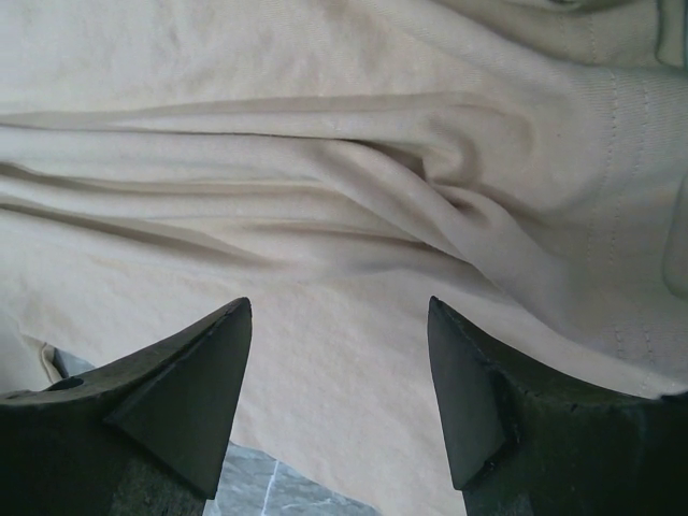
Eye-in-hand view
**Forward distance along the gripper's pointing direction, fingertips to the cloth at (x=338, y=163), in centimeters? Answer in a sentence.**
For the fingertips to be even with the cloth at (x=338, y=163), the arm must advance 5.5 centimeters.

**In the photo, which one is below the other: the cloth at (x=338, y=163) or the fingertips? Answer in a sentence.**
The fingertips appear below the cloth at (x=338, y=163) in the photo.

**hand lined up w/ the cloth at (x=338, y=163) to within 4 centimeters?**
yep

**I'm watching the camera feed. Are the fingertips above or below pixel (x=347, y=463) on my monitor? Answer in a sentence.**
The fingertips appear above pixel (x=347, y=463) in the frame.

